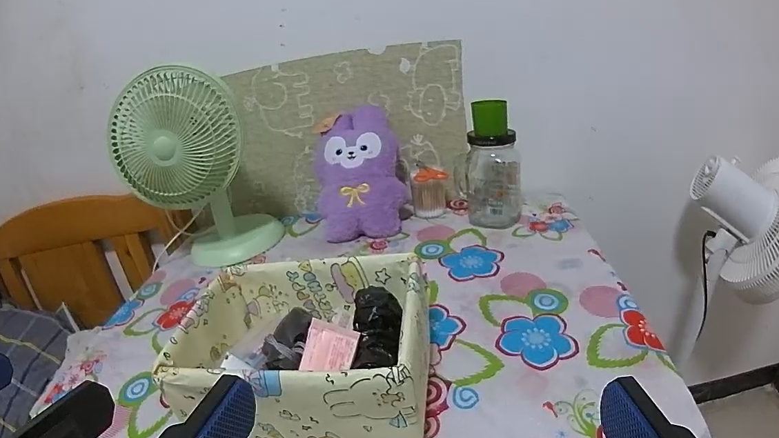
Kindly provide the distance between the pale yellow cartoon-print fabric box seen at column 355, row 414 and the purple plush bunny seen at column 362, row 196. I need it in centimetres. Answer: 41.3 centimetres.
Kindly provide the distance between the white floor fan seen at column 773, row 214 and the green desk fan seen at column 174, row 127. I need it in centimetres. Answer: 93.9 centimetres.
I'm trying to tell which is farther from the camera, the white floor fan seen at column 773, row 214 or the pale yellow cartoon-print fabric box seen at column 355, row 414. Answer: The white floor fan.
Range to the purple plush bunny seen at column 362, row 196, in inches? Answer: 24.6 inches.
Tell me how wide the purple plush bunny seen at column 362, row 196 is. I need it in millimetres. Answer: 125 millimetres.
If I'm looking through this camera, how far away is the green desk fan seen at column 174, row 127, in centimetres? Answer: 47.7 centimetres.
